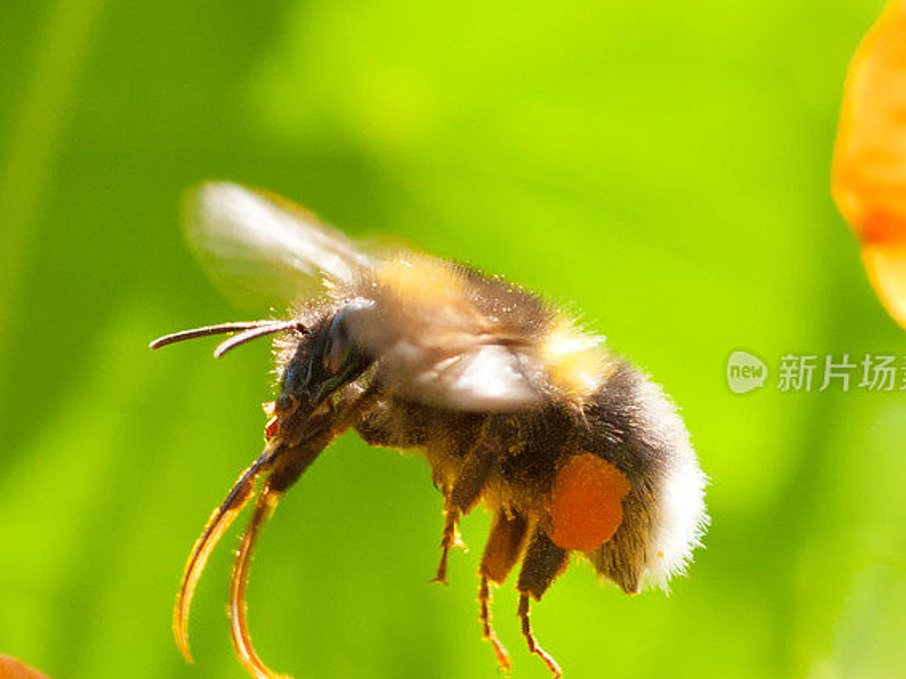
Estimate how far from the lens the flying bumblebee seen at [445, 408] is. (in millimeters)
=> 72
